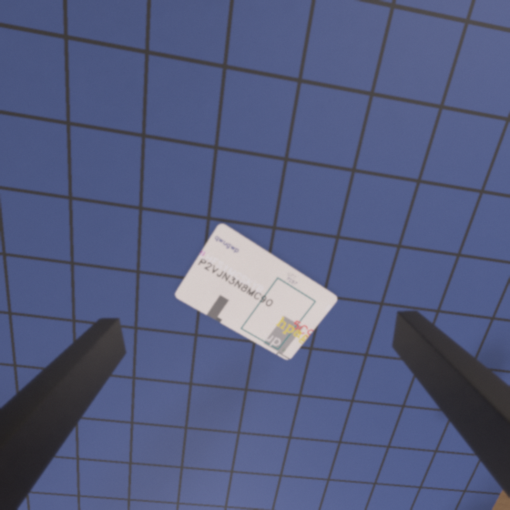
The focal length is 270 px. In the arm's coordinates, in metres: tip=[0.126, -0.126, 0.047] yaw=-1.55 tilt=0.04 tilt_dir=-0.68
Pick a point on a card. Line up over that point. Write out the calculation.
Card: at (254, 293)
Spot straight below the gripper: (254, 274)
Gap right in the image ~ 0.000 m
Gap up in the image ~ -0.012 m
Image right, in the arm's axes = (cos(yaw), sin(yaw)) = (cos(-1.55), sin(-1.55)) = (0.021, -1.000)
Image up, in the arm's axes = (-sin(yaw), cos(yaw)) = (1.000, 0.021)
Move = gap right * image right + gap up * image up = 0.000 * (0.021, -1.000) + (-0.012) * (1.000, 0.021) = (-0.012, 0.000) m
Goal = tip + move = (0.126, -0.126) + (-0.012, 0.000) = (0.114, -0.126) m
Distance to move = sqrt((-0.012)**2 + 0.000**2) = 0.012 m
Lined up already (within 0.02 m)? 0.012 < 0.02, so yes
